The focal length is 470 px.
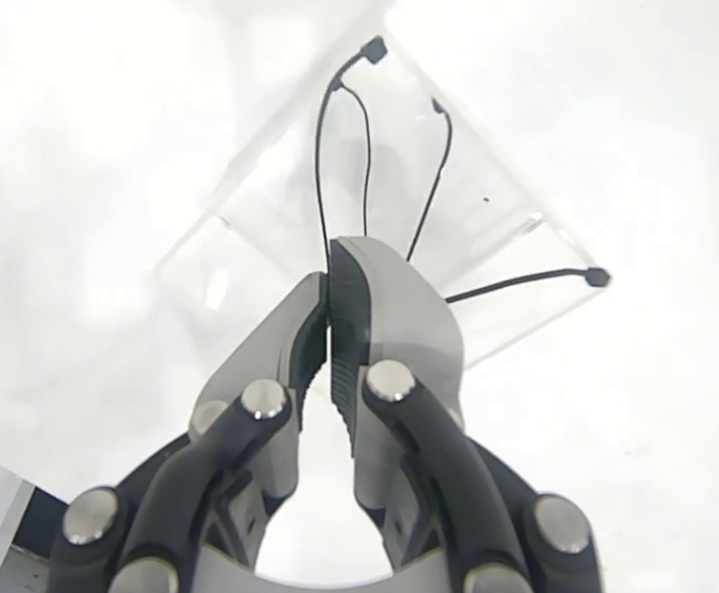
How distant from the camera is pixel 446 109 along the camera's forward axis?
147mm

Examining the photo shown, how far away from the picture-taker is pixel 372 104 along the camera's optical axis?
0.147 metres

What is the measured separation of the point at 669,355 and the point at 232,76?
19.7cm

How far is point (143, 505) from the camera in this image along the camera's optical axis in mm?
69

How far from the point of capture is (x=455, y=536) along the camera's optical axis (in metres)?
0.067

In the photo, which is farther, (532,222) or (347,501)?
(347,501)

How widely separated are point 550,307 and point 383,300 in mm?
108

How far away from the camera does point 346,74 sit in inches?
5.58

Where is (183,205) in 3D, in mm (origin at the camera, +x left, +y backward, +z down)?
(67, -169, -35)

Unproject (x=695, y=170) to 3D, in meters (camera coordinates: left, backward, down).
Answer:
(-0.106, -0.156, -0.041)

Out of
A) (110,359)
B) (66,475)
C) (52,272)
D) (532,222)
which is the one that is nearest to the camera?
(532,222)

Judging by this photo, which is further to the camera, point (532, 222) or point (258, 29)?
point (532, 222)

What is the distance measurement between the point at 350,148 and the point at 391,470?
0.350 ft

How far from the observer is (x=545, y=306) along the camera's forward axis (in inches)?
7.42

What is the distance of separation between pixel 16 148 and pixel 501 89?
0.556 ft

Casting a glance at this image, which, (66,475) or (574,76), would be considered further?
(66,475)

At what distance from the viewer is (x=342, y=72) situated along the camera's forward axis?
0.141 meters

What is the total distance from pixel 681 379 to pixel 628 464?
0.055 meters

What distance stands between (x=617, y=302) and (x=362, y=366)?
0.442ft

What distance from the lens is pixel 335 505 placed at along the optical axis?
0.274 m

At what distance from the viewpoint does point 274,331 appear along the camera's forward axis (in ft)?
0.342

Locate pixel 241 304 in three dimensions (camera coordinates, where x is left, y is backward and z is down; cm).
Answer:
(5.1, -19.5, 0.3)

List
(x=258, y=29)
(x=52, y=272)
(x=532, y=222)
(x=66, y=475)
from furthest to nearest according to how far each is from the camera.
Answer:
(x=66, y=475)
(x=52, y=272)
(x=532, y=222)
(x=258, y=29)
